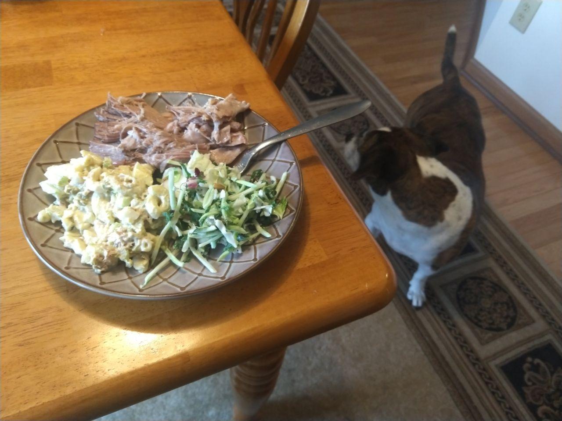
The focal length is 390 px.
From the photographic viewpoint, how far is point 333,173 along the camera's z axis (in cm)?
168

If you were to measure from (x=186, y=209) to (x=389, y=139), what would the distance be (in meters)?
0.72

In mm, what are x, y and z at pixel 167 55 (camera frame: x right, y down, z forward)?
(-234, -322, 808)

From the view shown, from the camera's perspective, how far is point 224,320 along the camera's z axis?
48cm

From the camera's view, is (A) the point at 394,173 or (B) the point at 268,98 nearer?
(B) the point at 268,98

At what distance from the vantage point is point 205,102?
0.68 meters

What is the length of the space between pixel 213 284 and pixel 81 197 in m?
0.22

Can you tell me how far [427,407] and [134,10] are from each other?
1.33 metres

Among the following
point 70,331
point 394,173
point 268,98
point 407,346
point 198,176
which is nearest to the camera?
point 70,331

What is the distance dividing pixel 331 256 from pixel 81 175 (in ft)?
1.19

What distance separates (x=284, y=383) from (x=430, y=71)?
1.90 meters

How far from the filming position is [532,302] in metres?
1.37

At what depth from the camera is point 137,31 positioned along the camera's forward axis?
0.85 m

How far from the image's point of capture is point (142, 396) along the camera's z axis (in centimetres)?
44

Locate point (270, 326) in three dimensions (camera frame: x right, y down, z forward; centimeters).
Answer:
(-1, 14, 48)

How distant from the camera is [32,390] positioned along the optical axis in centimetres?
42

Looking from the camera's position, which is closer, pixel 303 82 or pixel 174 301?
pixel 174 301

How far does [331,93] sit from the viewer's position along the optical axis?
2.03 m

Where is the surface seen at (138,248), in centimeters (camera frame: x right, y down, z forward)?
(-18, 5, 49)

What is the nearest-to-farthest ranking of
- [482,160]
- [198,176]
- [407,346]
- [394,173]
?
[198,176] < [394,173] < [407,346] < [482,160]

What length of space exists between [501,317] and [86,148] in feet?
4.46

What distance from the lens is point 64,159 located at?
1.95ft
